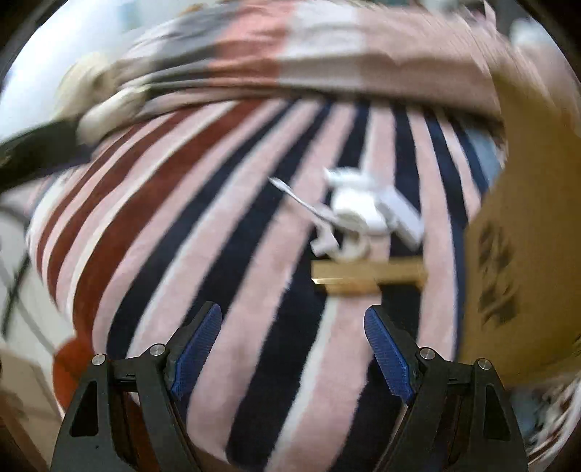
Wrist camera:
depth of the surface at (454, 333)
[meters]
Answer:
0.127
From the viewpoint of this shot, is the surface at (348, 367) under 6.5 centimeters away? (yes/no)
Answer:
no
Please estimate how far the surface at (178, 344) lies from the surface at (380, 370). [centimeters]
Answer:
12.3
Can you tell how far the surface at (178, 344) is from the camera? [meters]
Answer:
0.073
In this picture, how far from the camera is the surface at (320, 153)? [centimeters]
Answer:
25.3
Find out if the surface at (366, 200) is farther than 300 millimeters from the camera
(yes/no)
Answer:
no
